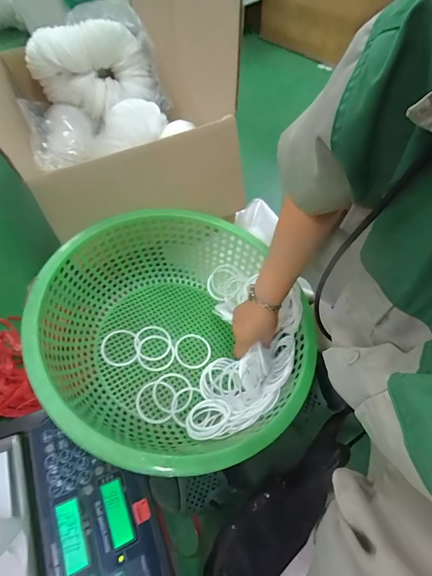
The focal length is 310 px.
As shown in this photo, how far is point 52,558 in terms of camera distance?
36.5 centimetres

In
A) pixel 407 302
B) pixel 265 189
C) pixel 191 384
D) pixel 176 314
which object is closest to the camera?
pixel 407 302

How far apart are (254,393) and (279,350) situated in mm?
92

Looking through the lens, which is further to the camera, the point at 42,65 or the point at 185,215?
the point at 42,65

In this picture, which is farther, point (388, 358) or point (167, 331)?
point (167, 331)

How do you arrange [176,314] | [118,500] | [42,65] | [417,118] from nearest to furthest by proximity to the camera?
[417,118] → [118,500] → [176,314] → [42,65]

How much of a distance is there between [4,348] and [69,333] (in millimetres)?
200

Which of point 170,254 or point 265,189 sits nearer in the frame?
point 170,254

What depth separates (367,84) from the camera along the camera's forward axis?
7.24 inches

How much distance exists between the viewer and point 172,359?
573 mm

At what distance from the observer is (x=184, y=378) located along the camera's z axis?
1.829 feet

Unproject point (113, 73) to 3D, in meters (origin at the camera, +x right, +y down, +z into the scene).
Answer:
(-0.279, -0.583, 0.847)

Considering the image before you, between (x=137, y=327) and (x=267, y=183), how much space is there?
0.675 meters

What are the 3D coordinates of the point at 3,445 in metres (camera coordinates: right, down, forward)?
(-0.289, 0.215, 0.425)

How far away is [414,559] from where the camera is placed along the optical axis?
0.537 feet

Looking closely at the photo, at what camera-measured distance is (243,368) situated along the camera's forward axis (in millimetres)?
503

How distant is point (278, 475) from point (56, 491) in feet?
1.021

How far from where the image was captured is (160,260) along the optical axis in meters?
0.656

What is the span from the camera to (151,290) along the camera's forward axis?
645mm

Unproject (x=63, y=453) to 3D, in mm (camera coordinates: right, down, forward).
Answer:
(-216, 234, 441)

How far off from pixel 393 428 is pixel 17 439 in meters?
0.466

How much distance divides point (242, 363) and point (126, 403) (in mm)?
201

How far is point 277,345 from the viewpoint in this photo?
1.878 feet
